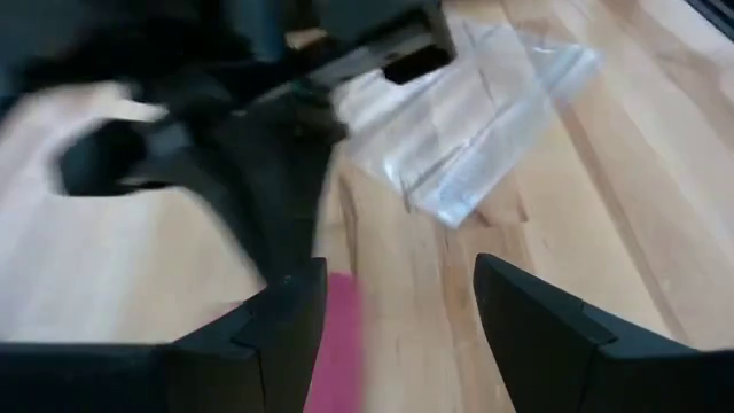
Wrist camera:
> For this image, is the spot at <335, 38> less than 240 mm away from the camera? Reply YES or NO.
YES
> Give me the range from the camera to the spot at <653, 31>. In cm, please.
30.1 cm
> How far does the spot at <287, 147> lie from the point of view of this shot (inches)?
5.8 in
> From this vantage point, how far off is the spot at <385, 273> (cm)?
22.4 cm
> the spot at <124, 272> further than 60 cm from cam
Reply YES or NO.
NO
